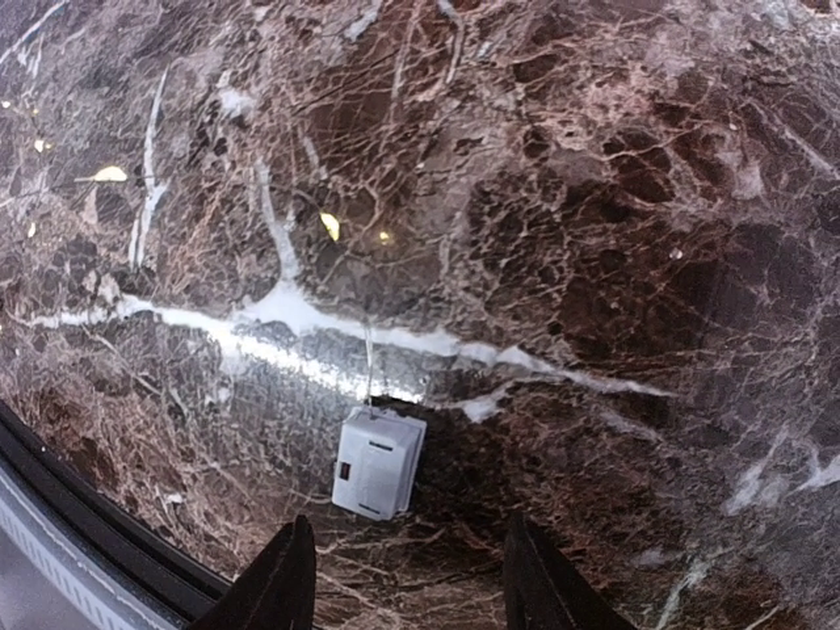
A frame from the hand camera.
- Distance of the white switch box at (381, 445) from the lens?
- 0.103 m.
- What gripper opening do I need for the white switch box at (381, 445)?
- 0.020 m.
